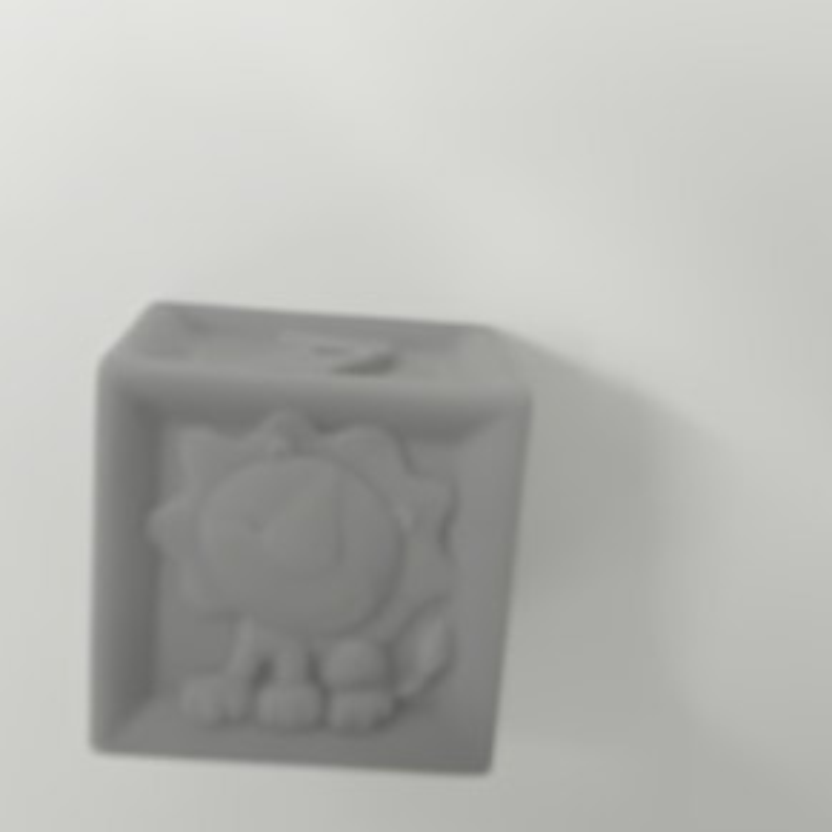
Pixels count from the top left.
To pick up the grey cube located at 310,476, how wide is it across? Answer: Close to 5.3 centimetres.
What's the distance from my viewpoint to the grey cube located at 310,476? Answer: Roughly 18.4 centimetres from the viewpoint.
